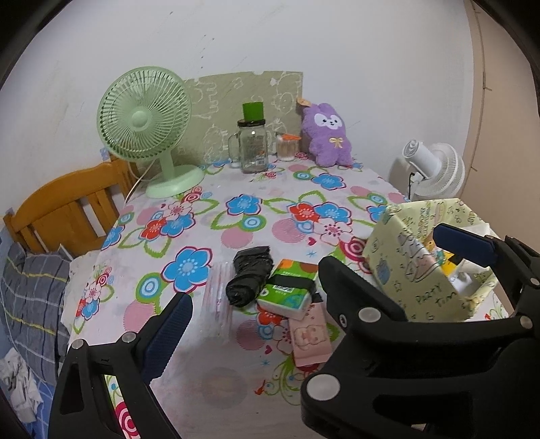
Input: Looking at this photo, would you say the surface at (203,350) is nearer to the camera than the surface at (206,113)?
A: Yes
B: No
Output: A
Input: distance from camera to the surface at (124,221)?
A: 39.4 cm
B: 24.7 cm
Output: A
Input: how far away is the surface at (206,113) from the surface at (203,350)
A: 274.1 cm
B: 587.0 cm
C: 59.8 cm
D: 128.0 cm
Output: C
Input: Given 80 cm, is the surface at (236,245) nearer the camera than that?
A: Yes
B: No
Output: A
Input: Tell me the distance from the viewpoint to the surface at (320,357).
A: 9.5 cm
B: 64.3 cm
C: 17.9 cm
D: 33.9 cm
Output: C
Input: Distance of the surface at (183,150) from the lens?
A: 29.2 cm
B: 216.1 cm
C: 110.9 cm
D: 56.9 cm
Output: D
Input: What's the 3D distance the surface at (236,245) to the surface at (183,150)?
A: 43.5 cm
B: 21.4 cm
C: 10.5 cm
Output: A
